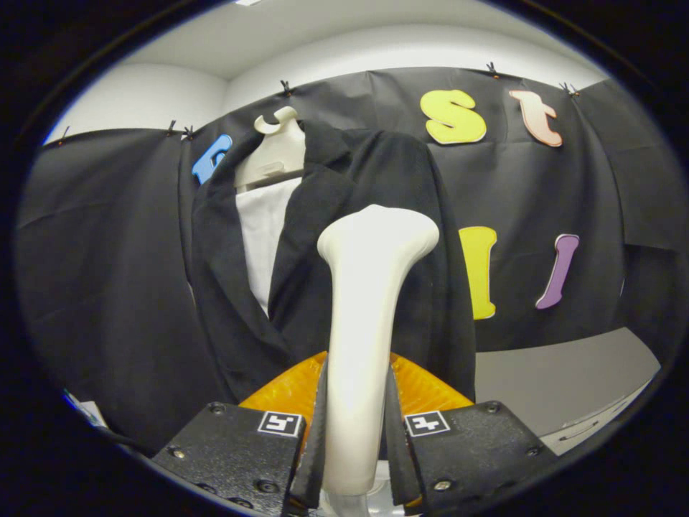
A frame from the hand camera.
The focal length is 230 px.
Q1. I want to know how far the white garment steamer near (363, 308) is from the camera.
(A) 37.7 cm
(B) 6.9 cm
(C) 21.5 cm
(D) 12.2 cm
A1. (D)

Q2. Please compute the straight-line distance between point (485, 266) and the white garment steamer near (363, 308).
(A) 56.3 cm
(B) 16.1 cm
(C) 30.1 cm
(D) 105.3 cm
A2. (A)

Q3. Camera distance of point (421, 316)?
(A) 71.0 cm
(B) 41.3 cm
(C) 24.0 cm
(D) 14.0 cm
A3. (C)

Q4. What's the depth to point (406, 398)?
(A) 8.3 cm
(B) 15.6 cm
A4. (A)

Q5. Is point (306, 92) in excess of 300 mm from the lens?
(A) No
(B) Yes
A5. (B)

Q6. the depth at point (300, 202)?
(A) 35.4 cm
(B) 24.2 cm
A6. (B)

